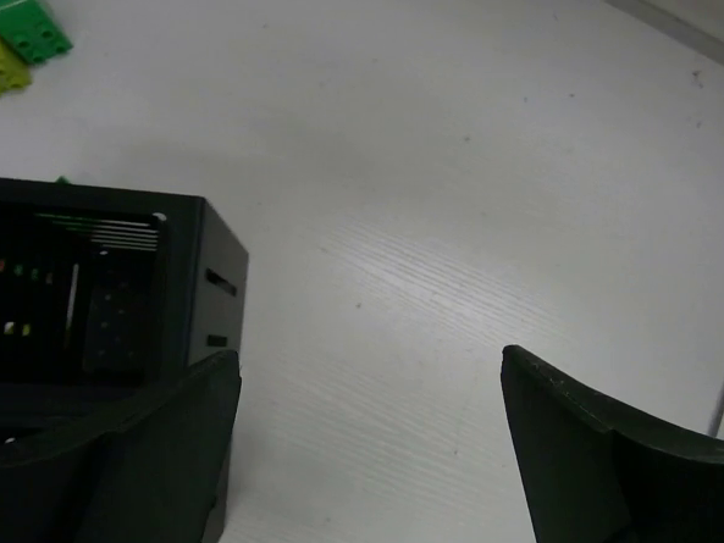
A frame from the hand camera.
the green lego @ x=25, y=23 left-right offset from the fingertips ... 22.6 centimetres to the left
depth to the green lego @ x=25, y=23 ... 30.6 centimetres
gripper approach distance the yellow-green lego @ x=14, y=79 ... 23.6 centimetres
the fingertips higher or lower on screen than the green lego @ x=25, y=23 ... Lower
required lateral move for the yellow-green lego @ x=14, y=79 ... Left
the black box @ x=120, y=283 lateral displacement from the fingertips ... 17.4 centimetres to the left
